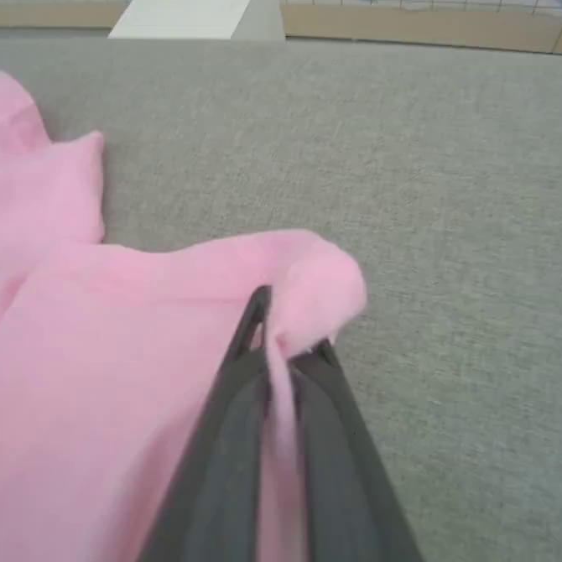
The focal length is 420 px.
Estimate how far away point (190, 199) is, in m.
0.200
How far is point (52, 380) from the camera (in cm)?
14.1
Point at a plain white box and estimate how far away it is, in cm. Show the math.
Location: (198, 0)
Edges: (132, 0), (278, 0)
Span in the image = 278 - 132 = 146 px
Physical span ≈ 25.2 cm
Depth = focal length × physical span / span in the image = 420 × 25.2 / 146 = 72.5 cm
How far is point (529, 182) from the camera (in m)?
0.174
